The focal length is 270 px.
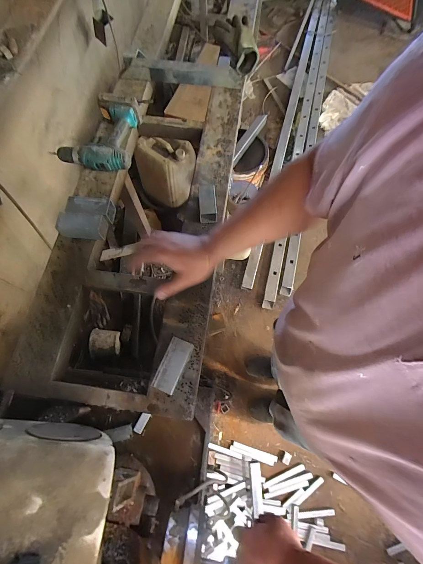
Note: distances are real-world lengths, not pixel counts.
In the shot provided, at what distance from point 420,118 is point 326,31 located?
2677 millimetres

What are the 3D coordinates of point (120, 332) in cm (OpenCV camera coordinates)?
(-43.8, 24.6, 132.3)

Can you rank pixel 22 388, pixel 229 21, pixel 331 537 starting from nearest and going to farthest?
pixel 22 388 → pixel 229 21 → pixel 331 537

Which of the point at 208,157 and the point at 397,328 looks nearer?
the point at 397,328

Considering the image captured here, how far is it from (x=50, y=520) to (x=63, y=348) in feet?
1.141

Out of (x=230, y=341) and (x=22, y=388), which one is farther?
(x=230, y=341)

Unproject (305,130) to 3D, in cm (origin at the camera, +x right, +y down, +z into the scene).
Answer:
(61.5, -98.9, 179.3)

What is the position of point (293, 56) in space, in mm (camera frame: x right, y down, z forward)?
(600, -1658, 2014)

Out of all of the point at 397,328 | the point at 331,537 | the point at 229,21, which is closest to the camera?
the point at 397,328

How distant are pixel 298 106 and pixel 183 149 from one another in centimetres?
107.4

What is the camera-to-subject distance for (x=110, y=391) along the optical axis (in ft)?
1.804

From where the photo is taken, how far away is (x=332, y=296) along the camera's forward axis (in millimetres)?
284

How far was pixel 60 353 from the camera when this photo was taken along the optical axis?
0.577 meters

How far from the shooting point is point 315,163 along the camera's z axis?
0.386 m

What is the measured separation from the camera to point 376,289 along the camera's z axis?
23.3cm

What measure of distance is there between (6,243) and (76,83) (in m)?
1.084

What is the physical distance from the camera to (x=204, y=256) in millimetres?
466

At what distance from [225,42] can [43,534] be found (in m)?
1.164

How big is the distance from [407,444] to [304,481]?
1.190 metres

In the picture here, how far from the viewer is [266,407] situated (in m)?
1.268

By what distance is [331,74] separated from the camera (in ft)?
6.510

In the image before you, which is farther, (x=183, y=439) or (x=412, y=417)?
(x=183, y=439)

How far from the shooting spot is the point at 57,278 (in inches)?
24.49
